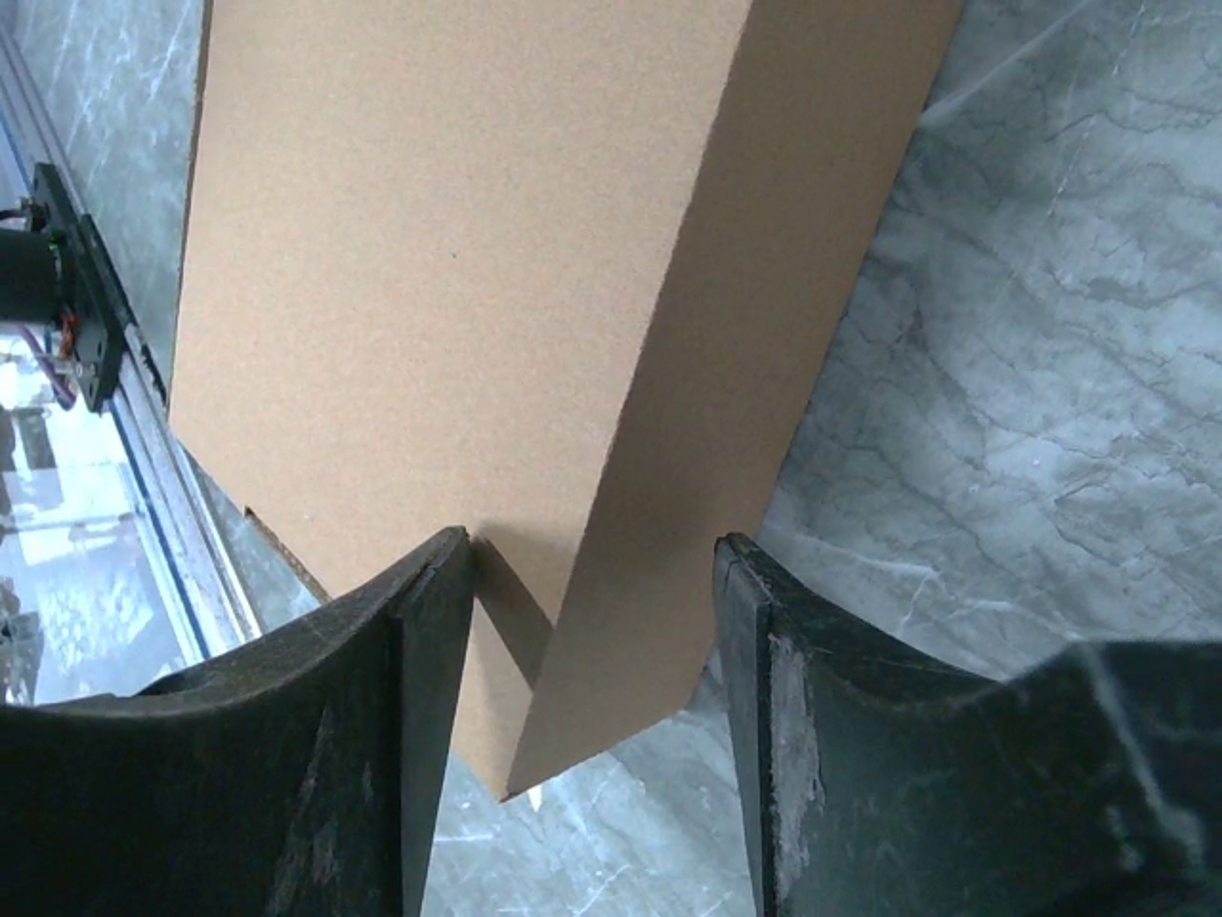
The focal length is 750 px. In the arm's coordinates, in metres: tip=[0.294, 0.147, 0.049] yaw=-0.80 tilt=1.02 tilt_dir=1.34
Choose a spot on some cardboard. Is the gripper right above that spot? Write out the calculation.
Cardboard: at (524, 253)
Where the gripper would land: (609, 537)
Error right in the picture ≈ -0.004 m
Error up in the picture ≈ 0.054 m
Picture right, in the arm's axes = (cos(yaw), sin(yaw)) = (cos(-0.80), sin(-0.80)) = (0.697, -0.717)
Picture up, in the arm's axes = (-sin(yaw), cos(yaw)) = (0.717, 0.697)
Move = error right × picture right + error up × picture up = -0.004 × (0.697, -0.717) + 0.054 × (0.717, 0.697) = (0.036, 0.041) m
Target = tip + move = (0.294, 0.147) + (0.036, 0.041) = (0.330, 0.188) m
Distance to move = √(0.036² + 0.041²) = 0.055 m
Lined up (within 0.02 m)? 0.055 ≥ 0.02, so no
